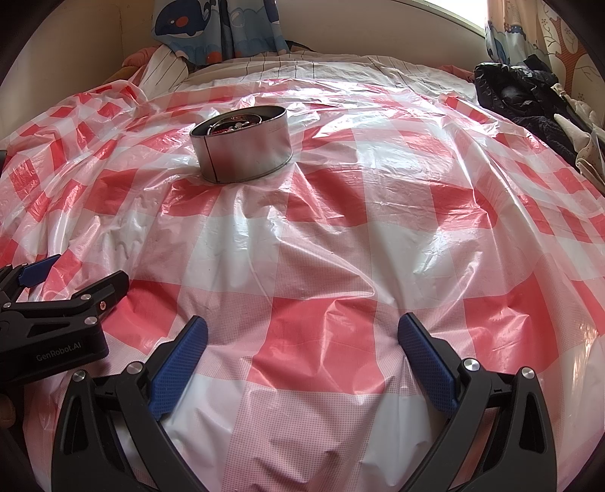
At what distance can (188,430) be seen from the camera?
0.219 feet

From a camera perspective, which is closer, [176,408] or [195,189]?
[176,408]

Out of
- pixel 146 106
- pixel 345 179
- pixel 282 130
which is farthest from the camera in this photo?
pixel 146 106

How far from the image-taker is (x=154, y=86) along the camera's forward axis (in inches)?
18.09

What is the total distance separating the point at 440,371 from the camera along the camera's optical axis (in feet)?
0.22

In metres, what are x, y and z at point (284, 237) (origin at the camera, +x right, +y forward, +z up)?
(-0.012, 0.142, 0.011)

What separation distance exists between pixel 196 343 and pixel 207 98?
497 mm

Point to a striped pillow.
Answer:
(166, 72)

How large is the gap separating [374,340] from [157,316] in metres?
0.12

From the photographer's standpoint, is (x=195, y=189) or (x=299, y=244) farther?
(x=195, y=189)

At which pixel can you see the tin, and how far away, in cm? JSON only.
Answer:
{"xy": [244, 145], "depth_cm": 17.3}

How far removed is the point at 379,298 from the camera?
113 mm

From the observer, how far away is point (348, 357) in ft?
0.30

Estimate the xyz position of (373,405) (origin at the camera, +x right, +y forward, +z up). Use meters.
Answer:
(0.028, 0.077, -0.061)

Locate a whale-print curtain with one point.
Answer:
[212,27]

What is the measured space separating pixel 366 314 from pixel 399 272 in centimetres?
3.2

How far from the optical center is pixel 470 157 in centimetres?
18.0

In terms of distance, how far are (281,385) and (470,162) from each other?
0.25m

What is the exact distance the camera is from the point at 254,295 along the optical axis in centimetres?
11.9

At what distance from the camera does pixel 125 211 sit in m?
0.16
